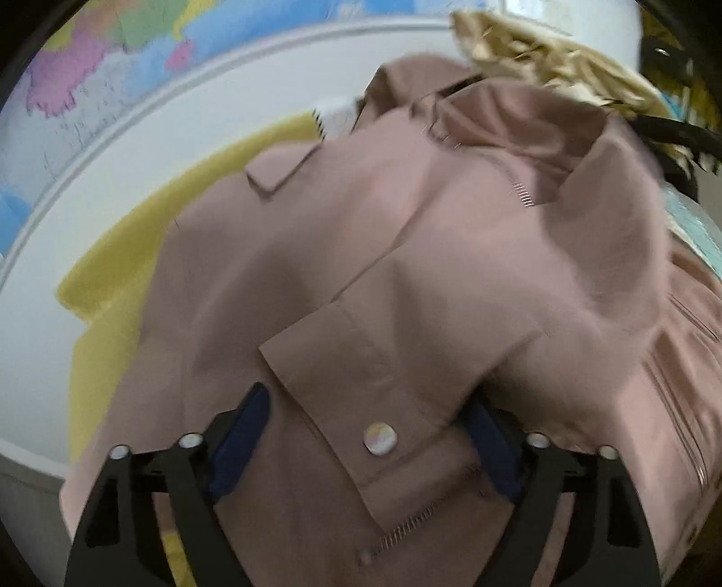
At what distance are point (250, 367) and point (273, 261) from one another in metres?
0.056

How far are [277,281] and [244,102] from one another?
0.739 feet

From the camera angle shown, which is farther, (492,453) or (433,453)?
(433,453)

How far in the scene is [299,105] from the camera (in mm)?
244

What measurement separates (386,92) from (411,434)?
0.336m

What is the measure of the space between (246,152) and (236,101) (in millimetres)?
61

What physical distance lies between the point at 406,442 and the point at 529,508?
0.203 ft

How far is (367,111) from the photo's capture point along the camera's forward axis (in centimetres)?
27.2

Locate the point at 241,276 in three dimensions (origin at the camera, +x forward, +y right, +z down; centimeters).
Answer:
(13.6, -6.1, -1.6)

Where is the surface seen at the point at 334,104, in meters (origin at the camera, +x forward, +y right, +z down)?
(0.259, -0.029, -0.232)

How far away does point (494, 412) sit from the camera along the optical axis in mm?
82

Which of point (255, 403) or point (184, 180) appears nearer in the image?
point (255, 403)

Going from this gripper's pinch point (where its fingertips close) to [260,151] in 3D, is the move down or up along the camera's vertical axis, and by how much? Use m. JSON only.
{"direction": "up", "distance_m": 0.202}

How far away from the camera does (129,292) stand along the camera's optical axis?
254 mm

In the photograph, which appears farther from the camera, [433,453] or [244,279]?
[244,279]

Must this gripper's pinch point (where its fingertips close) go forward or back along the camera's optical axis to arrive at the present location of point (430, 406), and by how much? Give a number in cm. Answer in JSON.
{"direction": "back", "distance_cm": 2.9}

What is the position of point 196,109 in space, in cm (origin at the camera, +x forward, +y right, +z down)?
(19.1, -16.4, -19.8)

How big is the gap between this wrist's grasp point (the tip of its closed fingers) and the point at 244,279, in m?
0.077

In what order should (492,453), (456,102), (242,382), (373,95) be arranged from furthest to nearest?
(373,95) > (456,102) > (242,382) > (492,453)

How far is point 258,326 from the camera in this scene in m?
0.130

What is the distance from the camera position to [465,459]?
9.2 centimetres

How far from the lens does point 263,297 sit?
0.441ft

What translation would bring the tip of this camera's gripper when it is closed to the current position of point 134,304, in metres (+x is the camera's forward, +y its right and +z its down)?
(0.108, -0.252, -0.037)

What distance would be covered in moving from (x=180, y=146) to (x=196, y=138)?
1.9 centimetres

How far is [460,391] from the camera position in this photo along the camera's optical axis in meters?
0.094

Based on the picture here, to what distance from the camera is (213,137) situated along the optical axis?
22.6cm

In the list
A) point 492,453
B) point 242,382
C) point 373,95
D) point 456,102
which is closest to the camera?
point 492,453
